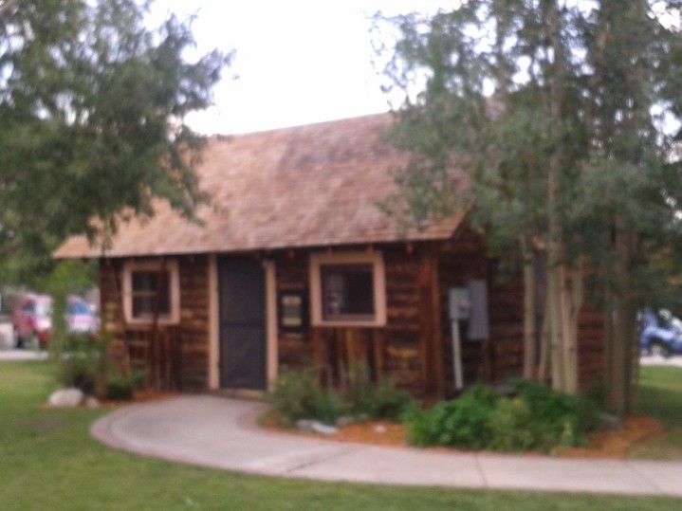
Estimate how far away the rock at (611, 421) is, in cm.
1255.5
